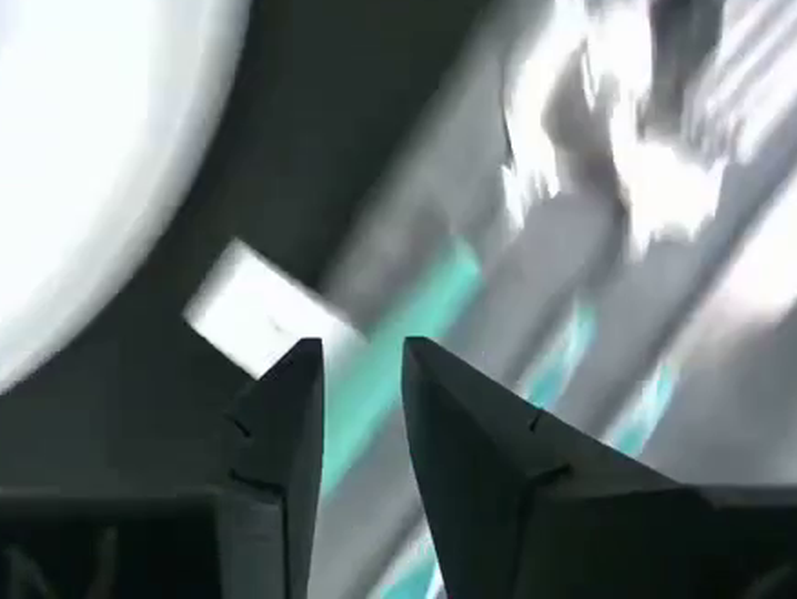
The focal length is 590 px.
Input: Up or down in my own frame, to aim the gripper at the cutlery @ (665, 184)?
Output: Up.
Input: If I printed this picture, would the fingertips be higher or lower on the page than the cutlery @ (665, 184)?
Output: Lower.
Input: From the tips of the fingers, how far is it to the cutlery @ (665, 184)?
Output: Approximately 10.5 centimetres.
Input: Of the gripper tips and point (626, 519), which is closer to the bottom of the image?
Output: Point (626, 519).
